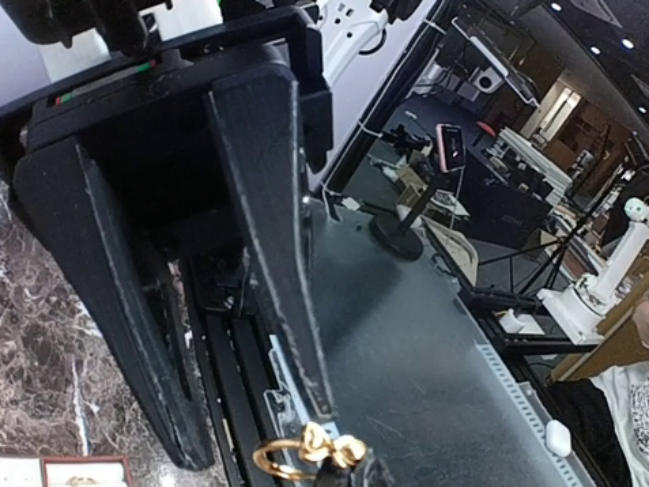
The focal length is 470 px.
<question>How far away does point (542, 72) sit from the point where this was shot? A rough figure will do.</question>
<answer>~423 centimetres.</answer>
<question>Point (446, 395) — depth? A rough figure will do.</question>
<answer>~57 centimetres.</answer>
<question>Identify the one closer to the camera: point (157, 170) or point (449, 31).</question>
<answer>Point (157, 170).</answer>
<question>If you measured straight from point (157, 170) to point (446, 395) with a ruler, what would you get? A rough figure will do.</question>
<answer>~53 centimetres.</answer>
<question>Could you estimate how far point (14, 457) is from the camera? A rough figure will do.</question>
<answer>~26 centimetres.</answer>
<question>At what distance from the camera does point (4, 372) appear? A rough figure will do.</question>
<answer>~30 centimetres.</answer>
<question>Need depth of point (323, 397) from the camera. A rough figure will do.</question>
<answer>~9 centimetres.</answer>
